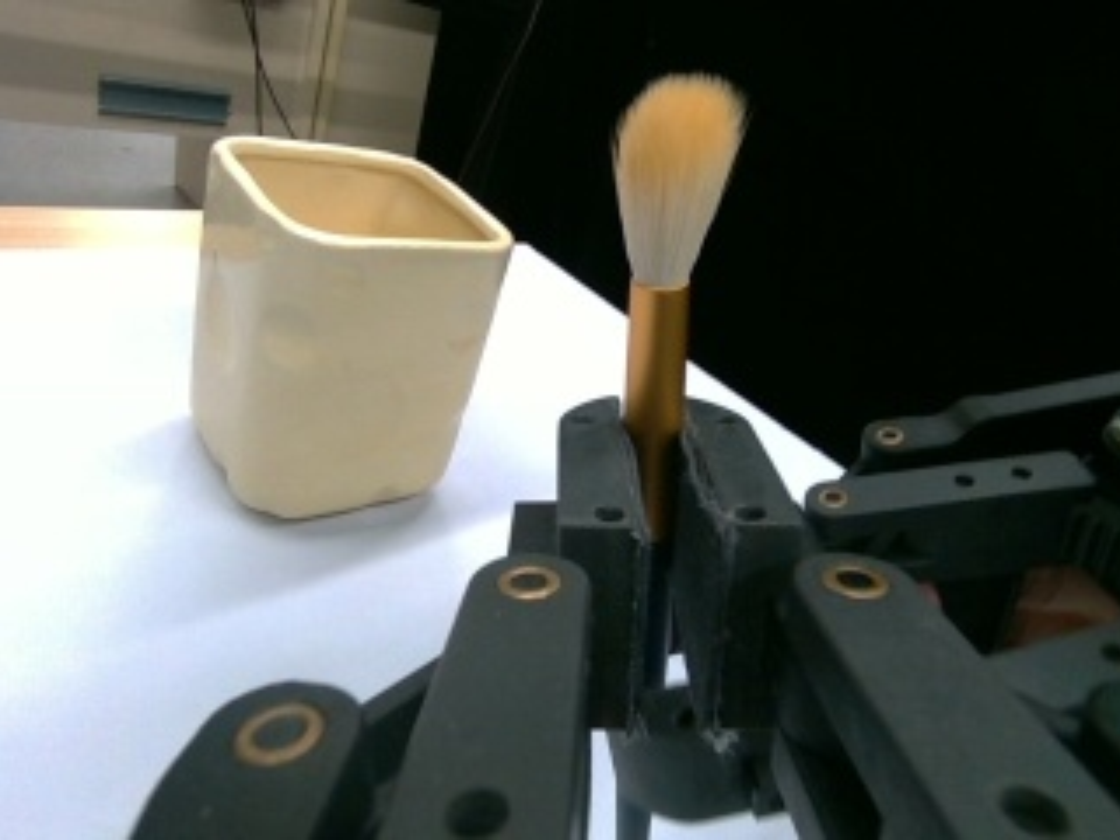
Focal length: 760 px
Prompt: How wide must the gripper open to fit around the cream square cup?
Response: 0.094 m

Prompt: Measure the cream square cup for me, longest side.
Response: 0.133 m

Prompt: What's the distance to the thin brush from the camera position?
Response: 0.084 m

